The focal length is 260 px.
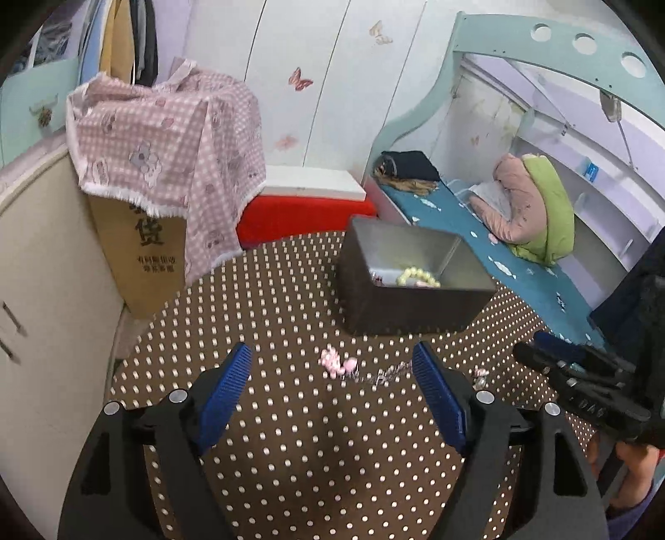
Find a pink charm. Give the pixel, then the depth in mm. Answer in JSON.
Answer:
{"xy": [337, 366], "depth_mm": 199}

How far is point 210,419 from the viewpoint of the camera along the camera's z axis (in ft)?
0.215

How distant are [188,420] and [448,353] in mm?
241

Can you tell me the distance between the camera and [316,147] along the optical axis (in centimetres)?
131.9

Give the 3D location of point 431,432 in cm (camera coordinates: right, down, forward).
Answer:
(8.0, 12.7, 17.3)

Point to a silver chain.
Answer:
(387,374)

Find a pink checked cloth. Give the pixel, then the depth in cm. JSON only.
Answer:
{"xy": [166, 141], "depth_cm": 45.6}

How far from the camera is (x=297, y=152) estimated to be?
51.60 inches

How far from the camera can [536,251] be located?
1120mm

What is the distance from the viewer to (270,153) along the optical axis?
49.95 inches

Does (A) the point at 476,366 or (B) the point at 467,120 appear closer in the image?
(A) the point at 476,366

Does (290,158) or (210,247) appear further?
(290,158)

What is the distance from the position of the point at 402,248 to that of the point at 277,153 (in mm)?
1256

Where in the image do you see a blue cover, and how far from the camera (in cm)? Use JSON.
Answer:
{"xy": [520, 266], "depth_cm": 107.7}

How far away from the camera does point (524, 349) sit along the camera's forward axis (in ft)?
0.528

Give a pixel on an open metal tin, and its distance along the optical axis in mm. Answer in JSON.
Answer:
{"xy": [416, 308], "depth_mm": 212}

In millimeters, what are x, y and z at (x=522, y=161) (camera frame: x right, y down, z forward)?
(1116, -695, 1104)

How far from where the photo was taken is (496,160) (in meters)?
1.573

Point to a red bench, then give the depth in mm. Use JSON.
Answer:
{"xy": [304, 216], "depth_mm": 1213}

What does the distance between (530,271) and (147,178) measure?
1.643 metres

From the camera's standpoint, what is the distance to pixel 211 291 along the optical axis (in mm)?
230

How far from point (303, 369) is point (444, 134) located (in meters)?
1.732

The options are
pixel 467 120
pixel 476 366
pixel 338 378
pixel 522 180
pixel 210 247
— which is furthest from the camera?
pixel 467 120
